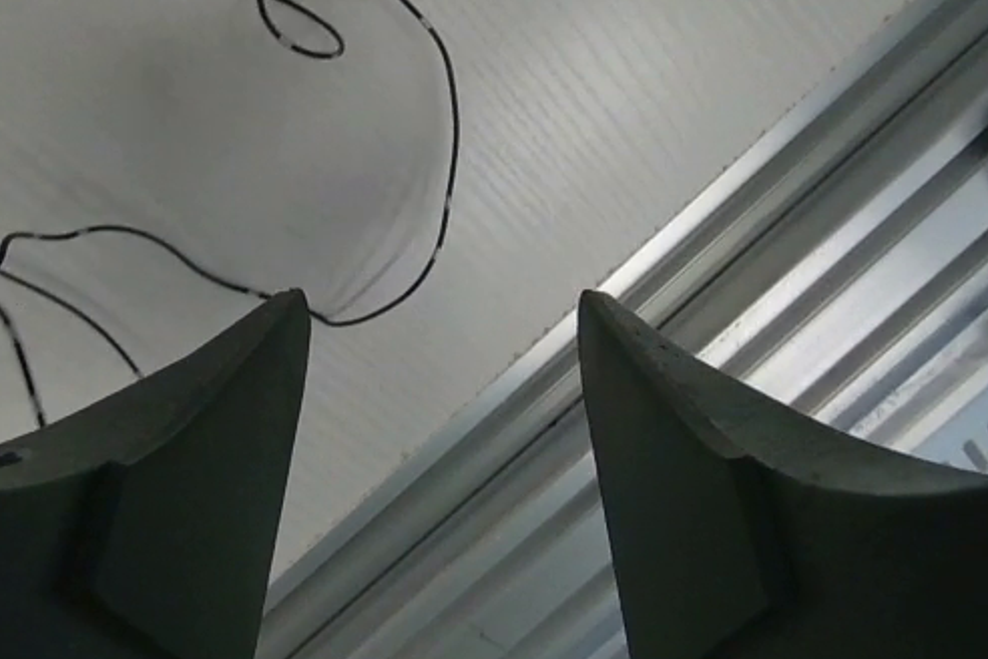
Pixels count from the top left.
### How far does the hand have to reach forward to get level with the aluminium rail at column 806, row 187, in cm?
7 centimeters

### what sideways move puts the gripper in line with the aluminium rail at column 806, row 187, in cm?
11 centimeters right

